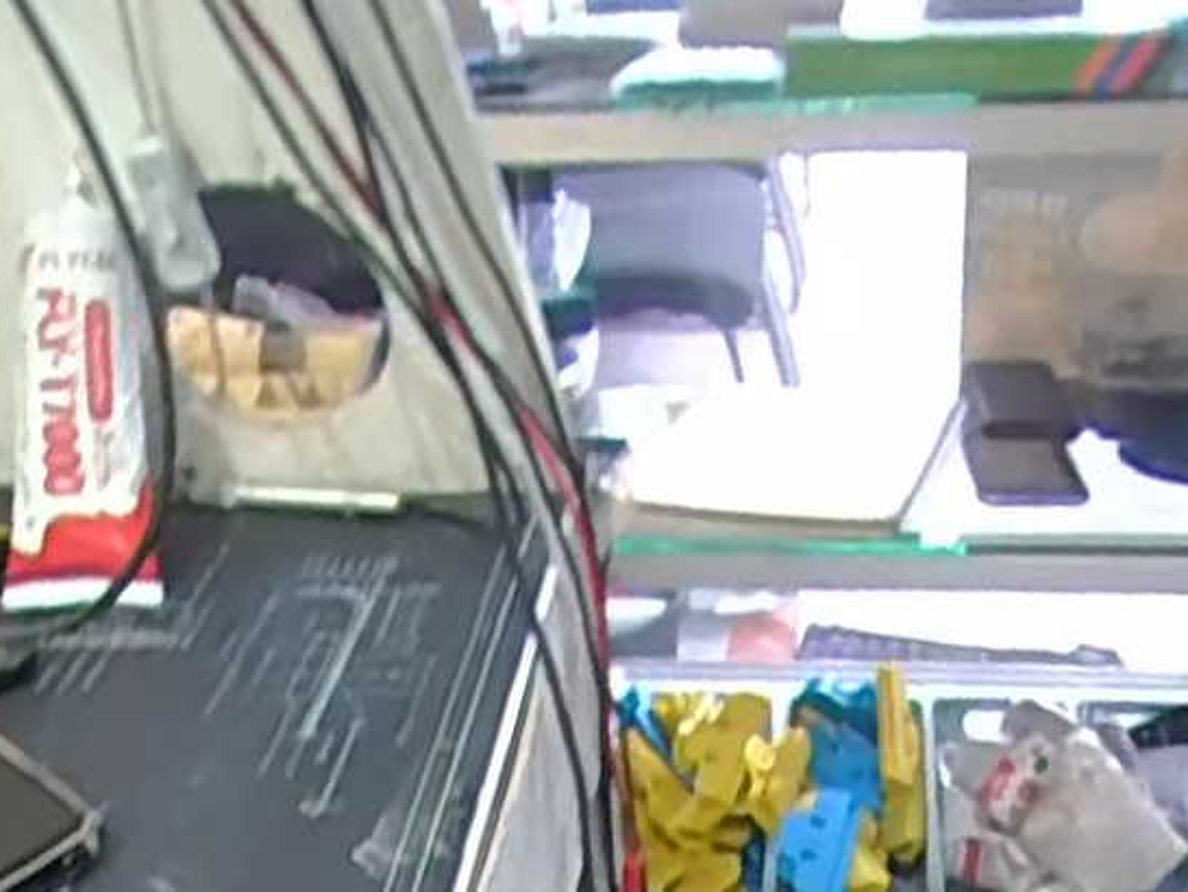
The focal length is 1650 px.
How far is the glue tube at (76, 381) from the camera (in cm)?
60.7
